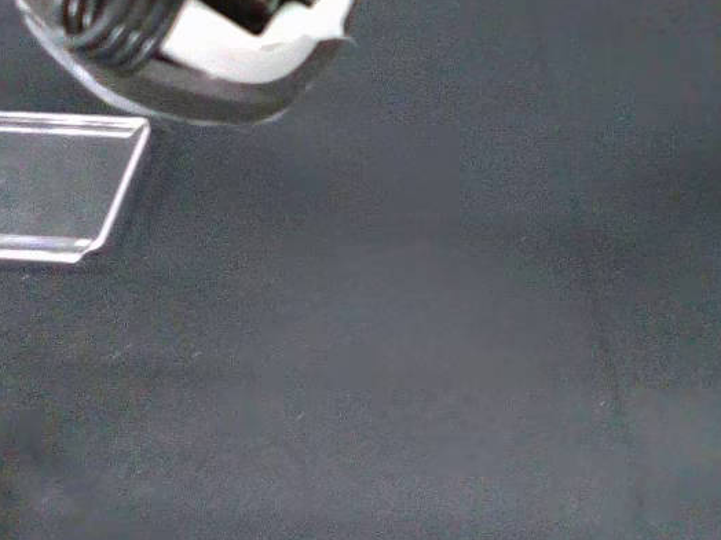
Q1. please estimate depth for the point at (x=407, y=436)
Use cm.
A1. It's 31.6 cm away.

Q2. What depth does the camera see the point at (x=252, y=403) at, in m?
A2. 0.326 m from the camera.

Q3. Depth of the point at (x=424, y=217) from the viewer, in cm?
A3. 39.8 cm, roughly.

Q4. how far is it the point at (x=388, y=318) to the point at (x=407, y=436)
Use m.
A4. I get 0.058 m.

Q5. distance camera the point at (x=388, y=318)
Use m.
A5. It's about 0.355 m away.

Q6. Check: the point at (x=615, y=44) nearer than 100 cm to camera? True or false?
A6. True

